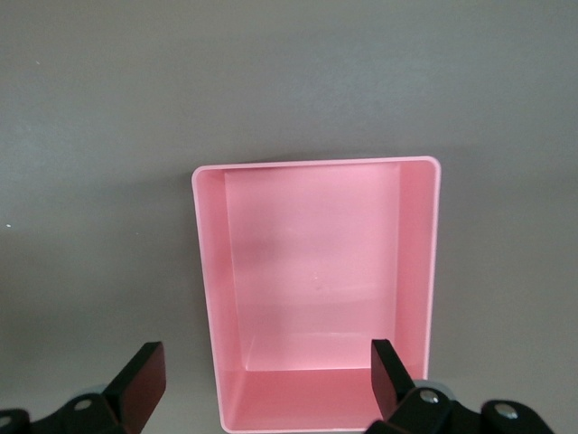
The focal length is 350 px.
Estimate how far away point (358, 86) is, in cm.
40.6
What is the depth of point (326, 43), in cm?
39.6
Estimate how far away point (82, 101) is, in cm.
41.8
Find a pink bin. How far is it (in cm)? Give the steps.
Pixel: (210, 298)
Edges: (206, 300), (432, 292)
Apparent span = √((432 - 206)² + (300 - 292)²) = 226 px
Real span ≈ 24.2 cm
Distance = focal length × real span / apparent span = 350 × 24.2 / 226 = 37.5 cm
